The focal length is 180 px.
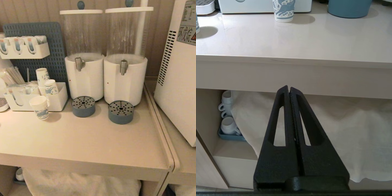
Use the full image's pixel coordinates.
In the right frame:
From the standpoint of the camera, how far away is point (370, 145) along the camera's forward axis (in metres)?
0.686

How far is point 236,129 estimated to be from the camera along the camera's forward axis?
74.2 centimetres

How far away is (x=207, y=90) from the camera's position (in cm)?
63.5

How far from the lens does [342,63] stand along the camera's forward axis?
370 mm

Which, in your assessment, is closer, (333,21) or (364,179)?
(333,21)

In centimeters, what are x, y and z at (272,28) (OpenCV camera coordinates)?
(-5.7, -18.4, 46.6)

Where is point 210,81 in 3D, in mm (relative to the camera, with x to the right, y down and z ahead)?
(-208, -41, 419)

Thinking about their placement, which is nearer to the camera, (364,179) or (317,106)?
(317,106)

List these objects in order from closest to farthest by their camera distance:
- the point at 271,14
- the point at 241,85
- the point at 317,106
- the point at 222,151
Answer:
the point at 241,85
the point at 271,14
the point at 317,106
the point at 222,151

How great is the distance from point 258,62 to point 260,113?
34.7cm

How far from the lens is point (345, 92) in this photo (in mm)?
431

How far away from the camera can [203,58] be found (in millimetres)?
368

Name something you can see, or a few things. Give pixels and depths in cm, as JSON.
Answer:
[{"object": "worktop", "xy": [290, 40], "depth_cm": 41.7}]

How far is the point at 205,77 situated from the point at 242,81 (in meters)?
0.092

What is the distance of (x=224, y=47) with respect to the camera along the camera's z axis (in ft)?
1.271

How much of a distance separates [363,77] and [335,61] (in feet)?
0.249

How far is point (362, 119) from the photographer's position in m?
0.651

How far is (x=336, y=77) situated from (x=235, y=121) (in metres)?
0.462
